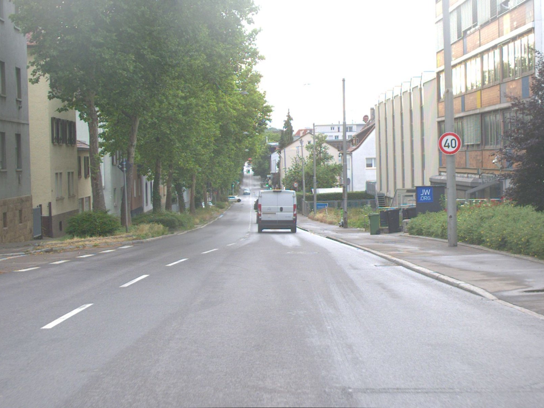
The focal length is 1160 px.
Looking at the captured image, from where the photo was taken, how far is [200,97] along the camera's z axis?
2411 inches

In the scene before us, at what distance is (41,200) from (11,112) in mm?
7053

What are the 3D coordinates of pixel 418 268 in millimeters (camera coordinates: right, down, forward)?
(2932, 1282, 23259)

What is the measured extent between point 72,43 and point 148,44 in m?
2.61

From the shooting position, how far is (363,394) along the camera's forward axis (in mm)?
8652

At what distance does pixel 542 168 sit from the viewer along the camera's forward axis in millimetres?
35819

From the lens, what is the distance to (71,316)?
47.0 feet

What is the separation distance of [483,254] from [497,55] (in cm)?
3739

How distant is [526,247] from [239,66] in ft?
128

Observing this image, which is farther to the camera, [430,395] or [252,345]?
[252,345]

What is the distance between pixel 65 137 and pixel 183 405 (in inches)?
2199

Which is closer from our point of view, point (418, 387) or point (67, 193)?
point (418, 387)

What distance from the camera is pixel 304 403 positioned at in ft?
26.8

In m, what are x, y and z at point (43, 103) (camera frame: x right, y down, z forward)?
(-11.92, -5.21, 60.70)

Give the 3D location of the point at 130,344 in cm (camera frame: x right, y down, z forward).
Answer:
(-139, 137, 1142)

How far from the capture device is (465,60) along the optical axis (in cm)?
7108

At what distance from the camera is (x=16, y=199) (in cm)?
4928

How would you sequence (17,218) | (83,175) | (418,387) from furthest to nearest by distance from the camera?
1. (83,175)
2. (17,218)
3. (418,387)

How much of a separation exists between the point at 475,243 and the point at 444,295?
47.3ft

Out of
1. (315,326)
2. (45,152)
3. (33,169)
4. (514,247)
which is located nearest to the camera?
(315,326)

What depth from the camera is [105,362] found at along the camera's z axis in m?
10.3

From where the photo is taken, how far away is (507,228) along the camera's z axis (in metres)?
27.9

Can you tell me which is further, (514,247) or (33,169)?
(33,169)
